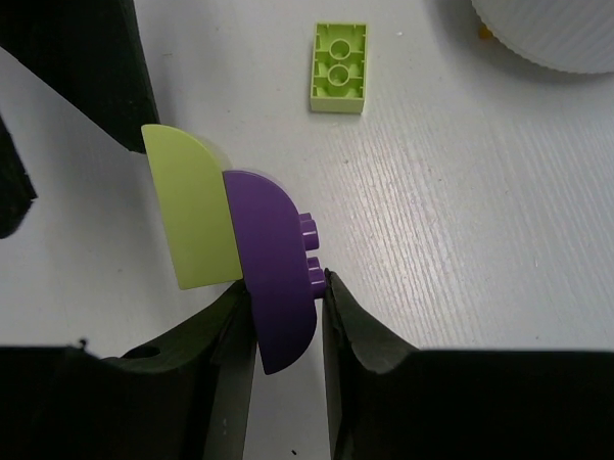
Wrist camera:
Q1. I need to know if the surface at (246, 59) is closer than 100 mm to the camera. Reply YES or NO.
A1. NO

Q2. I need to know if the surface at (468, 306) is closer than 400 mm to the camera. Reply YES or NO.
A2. YES

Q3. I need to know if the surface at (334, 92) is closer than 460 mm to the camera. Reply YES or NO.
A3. YES

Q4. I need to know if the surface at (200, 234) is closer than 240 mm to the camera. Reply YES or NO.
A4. YES

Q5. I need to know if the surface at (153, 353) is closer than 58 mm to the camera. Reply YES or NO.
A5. NO

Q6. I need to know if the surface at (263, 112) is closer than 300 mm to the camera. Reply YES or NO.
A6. YES

